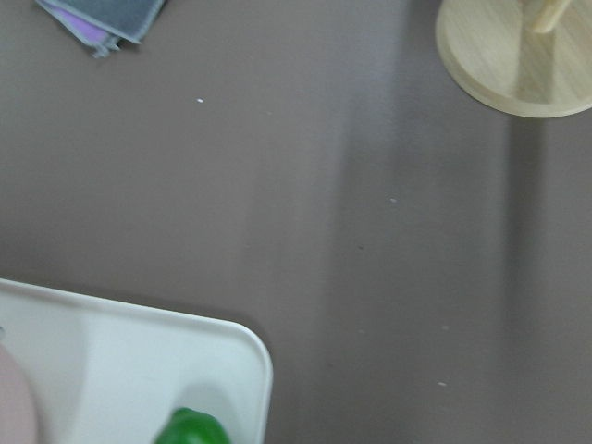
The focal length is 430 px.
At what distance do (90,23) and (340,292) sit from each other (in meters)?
0.345

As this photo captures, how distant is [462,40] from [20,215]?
1.307 feet

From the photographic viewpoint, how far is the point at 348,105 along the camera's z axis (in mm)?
350

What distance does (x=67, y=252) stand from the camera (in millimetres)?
356

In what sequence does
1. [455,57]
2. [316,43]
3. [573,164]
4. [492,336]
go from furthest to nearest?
[316,43], [455,57], [573,164], [492,336]

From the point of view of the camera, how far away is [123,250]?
1.143ft

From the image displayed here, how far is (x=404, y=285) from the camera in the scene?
30.7cm

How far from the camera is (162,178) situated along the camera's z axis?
1.180 feet

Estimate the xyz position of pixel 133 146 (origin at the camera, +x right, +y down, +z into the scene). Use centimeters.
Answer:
(-14.2, -6.4, 37.2)

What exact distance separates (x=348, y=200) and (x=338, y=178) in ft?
0.066

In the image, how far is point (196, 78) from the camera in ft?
1.245

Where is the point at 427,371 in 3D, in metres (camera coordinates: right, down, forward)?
(0.089, 0.102, 0.290)

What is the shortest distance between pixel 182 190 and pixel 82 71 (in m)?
0.164

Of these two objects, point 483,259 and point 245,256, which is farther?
point 245,256

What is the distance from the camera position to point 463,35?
33.9cm

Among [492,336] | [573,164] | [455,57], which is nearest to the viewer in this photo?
[492,336]

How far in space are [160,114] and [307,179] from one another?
0.147 meters

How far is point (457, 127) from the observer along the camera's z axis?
1.086 ft

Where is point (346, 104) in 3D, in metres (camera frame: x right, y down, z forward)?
(0.040, -0.095, 0.350)

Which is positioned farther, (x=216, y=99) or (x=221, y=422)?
(x=216, y=99)

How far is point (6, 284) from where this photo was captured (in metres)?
0.350

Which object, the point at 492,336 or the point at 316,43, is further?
the point at 316,43

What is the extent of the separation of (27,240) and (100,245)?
7.0cm
